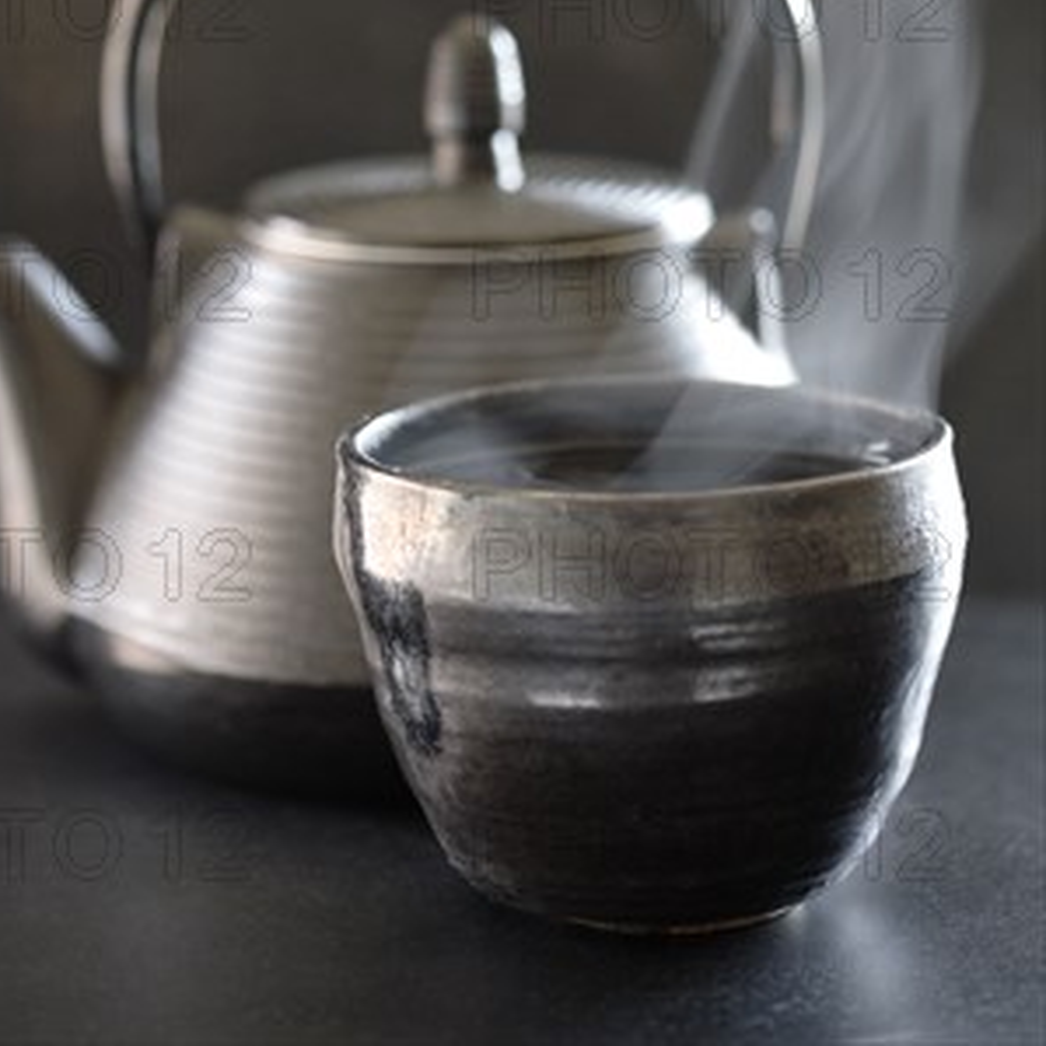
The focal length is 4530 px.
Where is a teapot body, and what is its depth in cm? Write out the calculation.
Position in the image: (264, 460)
Edges: (96, 676), (662, 243)
Size in pixels = sqrt((662 - 96)^2 + (676 - 243)^2) = 713 px
Physical size ≈ 12.6 cm
Depth = focal length * physical size / size in pixels = 4530 * 12.6 / 713 = 80.1 cm
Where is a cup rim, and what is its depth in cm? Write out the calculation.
Position in the image: (631, 386)
Edges: (337, 449), (946, 442)
Size in pixels = sqrt((946 - 337)^2 + (449 - 442)^2) = 609 px
Physical size ≈ 9.9 cm
Depth = focal length * physical size / size in pixels = 4530 * 9.9 / 609 = 73.6 cm
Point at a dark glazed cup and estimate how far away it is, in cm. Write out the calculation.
Position in the image: (652, 634)
Edges: (358, 613), (939, 655)
Size in pixels = sqrt((939 - 358)^2 + (655 - 613)^2) = 583 px
Physical size ≈ 9.2 cm
Depth = focal length * physical size / size in pixels = 4530 * 9.2 / 583 = 71.5 cm
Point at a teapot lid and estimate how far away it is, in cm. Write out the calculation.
Position in the image: (481, 173)
Edges: (257, 187), (704, 194)
Size in pixels = sqrt((704 - 257)^2 + (194 - 187)^2) = 447 px
Physical size ≈ 8.2 cm
Depth = focal length * physical size / size in pixels = 4530 * 8.2 / 447 = 83.1 cm
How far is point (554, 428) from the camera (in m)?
0.77
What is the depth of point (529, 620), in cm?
70.7
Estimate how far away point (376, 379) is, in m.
0.80
